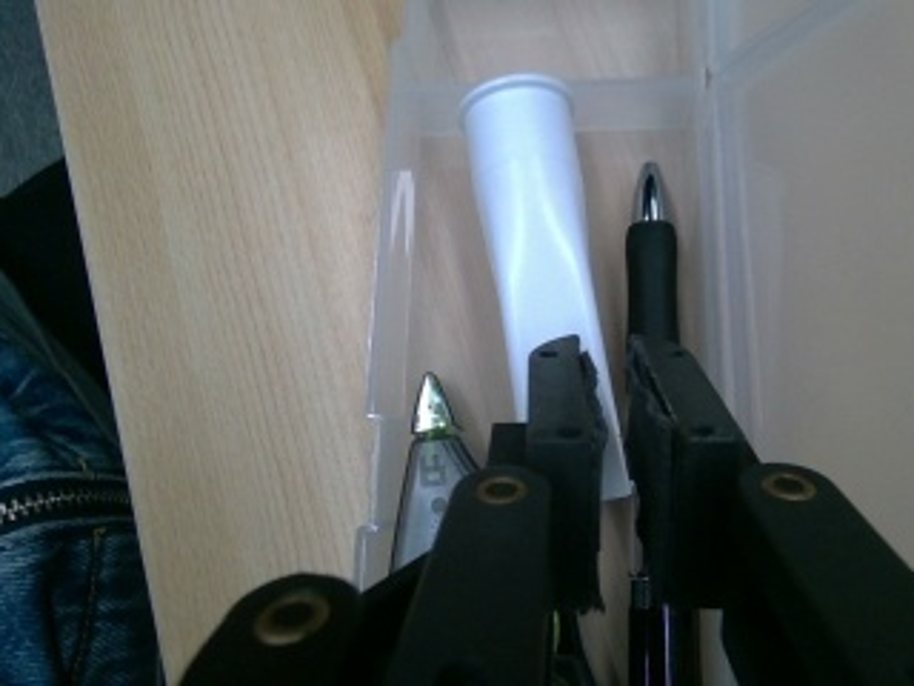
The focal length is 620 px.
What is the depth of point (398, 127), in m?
0.160
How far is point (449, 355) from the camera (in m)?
0.147
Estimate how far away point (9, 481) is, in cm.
16.0
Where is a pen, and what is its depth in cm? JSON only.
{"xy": [438, 455], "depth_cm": 13.5}
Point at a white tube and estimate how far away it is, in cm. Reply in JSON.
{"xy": [518, 127], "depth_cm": 11.5}
